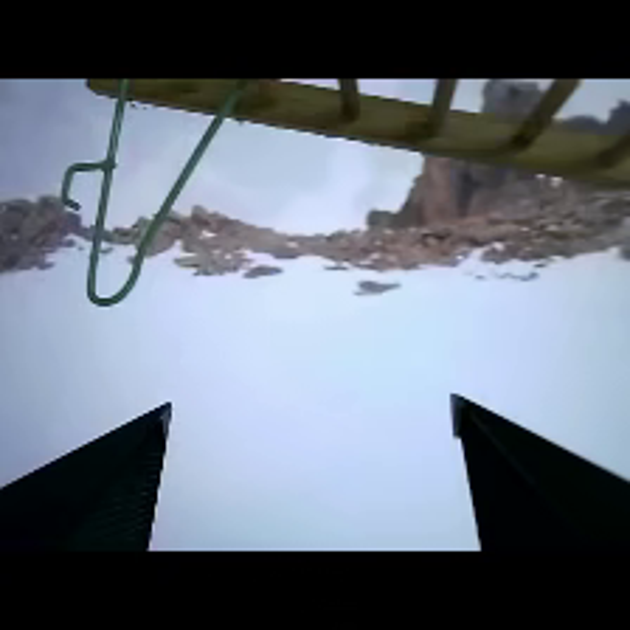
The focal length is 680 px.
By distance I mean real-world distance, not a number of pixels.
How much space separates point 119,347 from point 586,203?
9.49 inches

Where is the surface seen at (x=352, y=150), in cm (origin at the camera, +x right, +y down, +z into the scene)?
(2.9, -8.7, 33.5)

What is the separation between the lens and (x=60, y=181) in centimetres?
36.1

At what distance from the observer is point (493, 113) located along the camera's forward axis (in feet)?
1.061

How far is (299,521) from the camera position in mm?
335

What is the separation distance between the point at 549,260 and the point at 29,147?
10.82 inches

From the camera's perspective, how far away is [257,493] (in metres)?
0.339

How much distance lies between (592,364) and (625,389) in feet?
0.061

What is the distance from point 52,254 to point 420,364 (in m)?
0.202

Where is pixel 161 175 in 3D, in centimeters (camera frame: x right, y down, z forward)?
(-6.9, -7.8, 35.2)

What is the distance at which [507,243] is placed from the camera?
12.66 inches

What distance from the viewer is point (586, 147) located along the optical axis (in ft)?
1.014

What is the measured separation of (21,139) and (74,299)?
0.303 ft

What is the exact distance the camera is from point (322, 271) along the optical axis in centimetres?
33.6

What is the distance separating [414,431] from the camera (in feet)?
1.072

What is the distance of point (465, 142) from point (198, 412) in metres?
0.186

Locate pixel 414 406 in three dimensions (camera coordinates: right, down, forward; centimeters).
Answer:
(5.9, 3.9, 32.7)

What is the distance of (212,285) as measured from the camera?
34.6 centimetres
